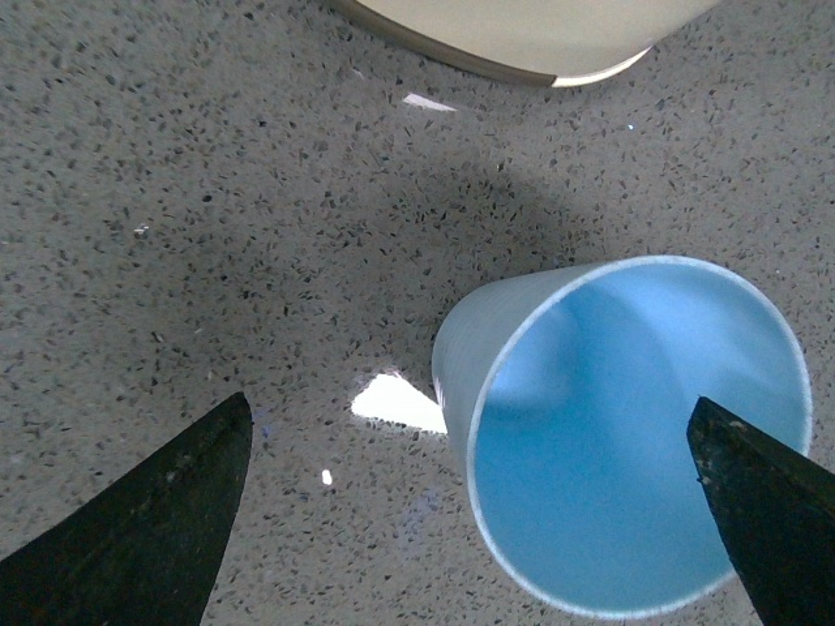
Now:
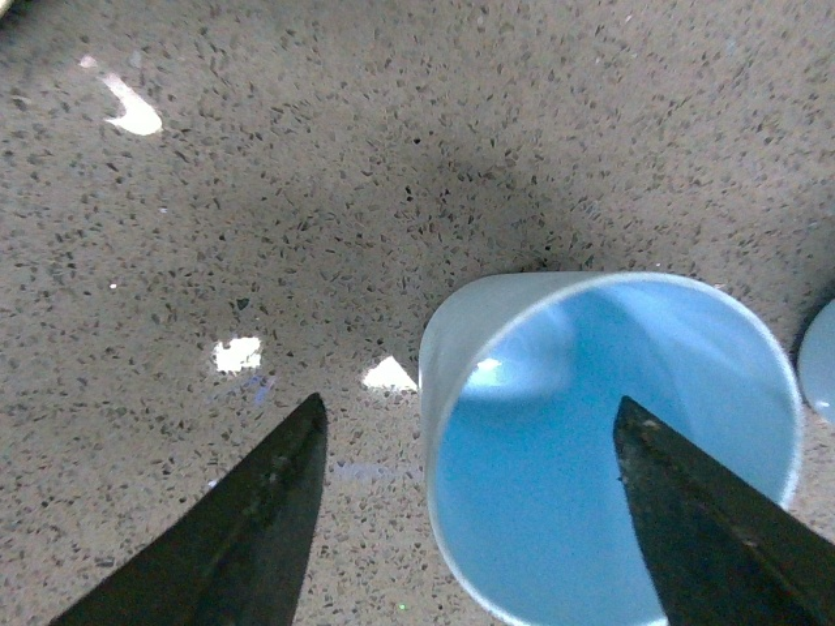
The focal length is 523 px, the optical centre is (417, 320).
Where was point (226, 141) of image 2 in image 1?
[705, 179]
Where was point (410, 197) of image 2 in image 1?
[817, 243]
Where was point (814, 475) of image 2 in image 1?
out of view
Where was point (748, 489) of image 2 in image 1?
on the gripper
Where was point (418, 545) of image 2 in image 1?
hidden
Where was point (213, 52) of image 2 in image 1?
[711, 110]
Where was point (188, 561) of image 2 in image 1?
on the gripper
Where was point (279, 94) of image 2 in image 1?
[747, 149]
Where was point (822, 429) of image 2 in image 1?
out of view
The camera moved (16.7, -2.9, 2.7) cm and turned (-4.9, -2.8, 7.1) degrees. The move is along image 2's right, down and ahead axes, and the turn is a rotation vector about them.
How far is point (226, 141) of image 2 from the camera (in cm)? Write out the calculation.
In image 1: (705, 179)
Lens distortion: small
Corrected for the turn = (705, 179) rotated by (4.9, 2.8, -7.1) degrees = (725, 86)
Parallax in x = 725 − 226 = 499 px
Pixels from centre = 725 − 417 = 308 px
Depth = (focal length × move right − pixels from centre × move ahead) / parallax = (523 × 16.7 − 308 × 2.7) / 499 = (8734.1 − 831.6) / 499 = 7902.5 / 499 = 15.8 cm
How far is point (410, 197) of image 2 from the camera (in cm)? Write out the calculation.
In image 1: (817, 243)
Lens distortion: small
Corrected for the turn = (817, 243) rotated by (4.9, 2.8, -7.1) degrees = (852, 139)
Parallax in x = 852 − 410 = 442 px
Pixels from centre = 852 − 417 = 435 px
Depth = (focal length × move right − pixels from centre × move ahead) / parallax = (523 × 16.7 − 435 × 2.7) / 442 = (8734.1 − 1174.5) / 442 = 7559.6 / 442 = 17.1 cm
